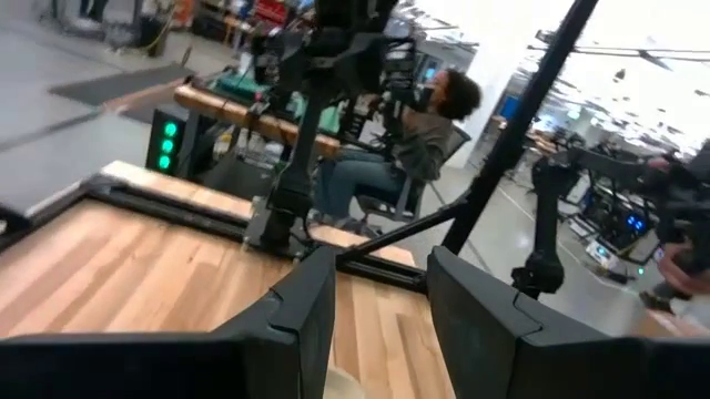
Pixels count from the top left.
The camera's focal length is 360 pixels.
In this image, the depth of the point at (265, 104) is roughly 1.777 m.
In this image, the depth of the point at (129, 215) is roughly 0.684 m.
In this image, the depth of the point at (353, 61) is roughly 0.401 m.
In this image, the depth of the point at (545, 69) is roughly 0.648 m.
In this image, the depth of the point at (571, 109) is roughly 4.669 m.
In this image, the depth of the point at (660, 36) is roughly 4.097 m.
